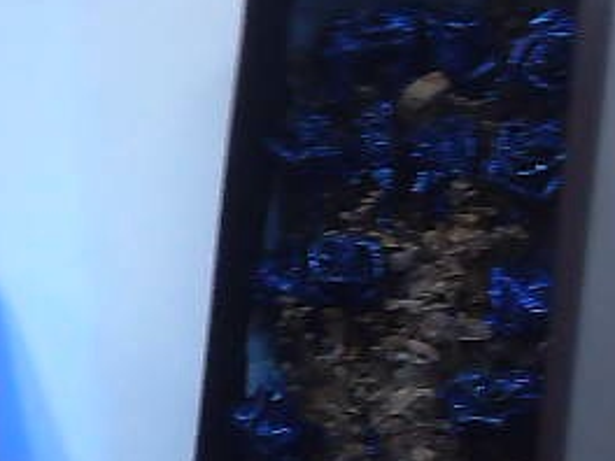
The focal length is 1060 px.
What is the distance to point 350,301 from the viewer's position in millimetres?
654

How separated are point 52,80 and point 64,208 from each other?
0.099 meters

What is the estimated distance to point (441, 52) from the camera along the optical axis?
0.688m

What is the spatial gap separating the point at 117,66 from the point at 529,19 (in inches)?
12.91

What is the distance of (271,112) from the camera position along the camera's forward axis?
693 millimetres

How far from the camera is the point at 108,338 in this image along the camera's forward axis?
2.734 feet

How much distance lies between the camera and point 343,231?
26.44 inches

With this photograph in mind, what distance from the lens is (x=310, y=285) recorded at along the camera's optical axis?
66.1 cm

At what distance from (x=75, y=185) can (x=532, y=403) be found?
1.384 ft

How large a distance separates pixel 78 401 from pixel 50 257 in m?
0.117

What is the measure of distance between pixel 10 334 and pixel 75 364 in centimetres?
6.4

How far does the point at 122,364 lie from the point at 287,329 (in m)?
0.215

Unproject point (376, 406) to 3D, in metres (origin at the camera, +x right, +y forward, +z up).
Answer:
(0.041, 0.625, -0.105)

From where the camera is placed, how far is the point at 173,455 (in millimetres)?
815

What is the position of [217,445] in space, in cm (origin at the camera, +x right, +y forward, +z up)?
(-5.4, 62.3, -12.8)

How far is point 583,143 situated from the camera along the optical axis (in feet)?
1.993

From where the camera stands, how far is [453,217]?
2.152 ft

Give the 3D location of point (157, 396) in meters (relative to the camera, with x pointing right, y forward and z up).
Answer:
(-0.117, 0.819, -0.129)
